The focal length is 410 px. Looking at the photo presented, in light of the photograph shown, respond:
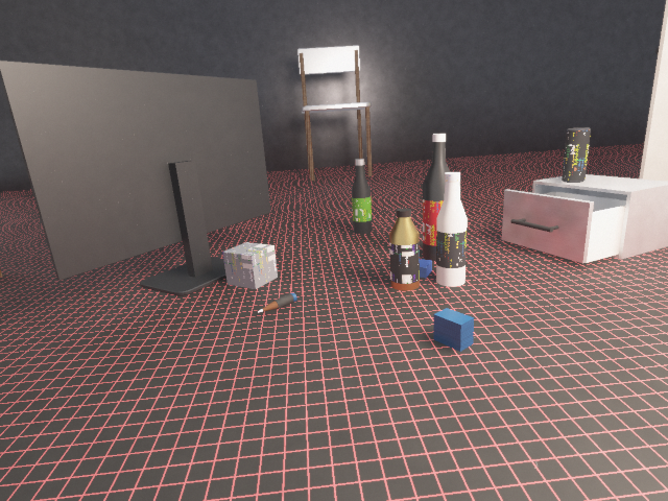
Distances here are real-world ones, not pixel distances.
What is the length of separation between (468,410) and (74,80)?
84.0 cm

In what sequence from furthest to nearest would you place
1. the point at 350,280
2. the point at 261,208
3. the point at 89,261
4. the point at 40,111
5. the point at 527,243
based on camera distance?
the point at 261,208 → the point at 527,243 → the point at 350,280 → the point at 89,261 → the point at 40,111

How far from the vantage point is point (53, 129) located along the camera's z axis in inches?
28.26

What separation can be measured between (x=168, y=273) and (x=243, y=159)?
0.362 metres

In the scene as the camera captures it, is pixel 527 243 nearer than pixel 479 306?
No

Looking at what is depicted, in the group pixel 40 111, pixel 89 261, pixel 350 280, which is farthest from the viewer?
pixel 350 280

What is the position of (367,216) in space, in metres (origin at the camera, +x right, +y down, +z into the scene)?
(0.107, -0.107, 1.289)

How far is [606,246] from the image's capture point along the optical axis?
3.042ft

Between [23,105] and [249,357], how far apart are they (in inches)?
22.02

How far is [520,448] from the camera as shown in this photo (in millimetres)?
431

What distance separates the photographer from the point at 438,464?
0.417 metres

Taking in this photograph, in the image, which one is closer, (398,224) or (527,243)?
(398,224)

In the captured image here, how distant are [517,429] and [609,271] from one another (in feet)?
1.922

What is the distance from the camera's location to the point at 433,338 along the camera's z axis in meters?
0.656

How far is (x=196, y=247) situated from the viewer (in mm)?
976

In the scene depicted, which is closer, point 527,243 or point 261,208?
point 527,243

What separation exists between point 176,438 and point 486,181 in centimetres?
205.0

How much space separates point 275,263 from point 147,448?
0.535m

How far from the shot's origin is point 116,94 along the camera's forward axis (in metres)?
0.804

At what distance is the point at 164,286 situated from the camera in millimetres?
937

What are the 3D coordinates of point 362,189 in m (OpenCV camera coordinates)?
(0.088, -0.188, 1.260)

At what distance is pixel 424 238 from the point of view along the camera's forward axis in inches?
40.06

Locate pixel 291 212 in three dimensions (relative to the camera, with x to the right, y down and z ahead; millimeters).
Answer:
(-177, -159, 1711)
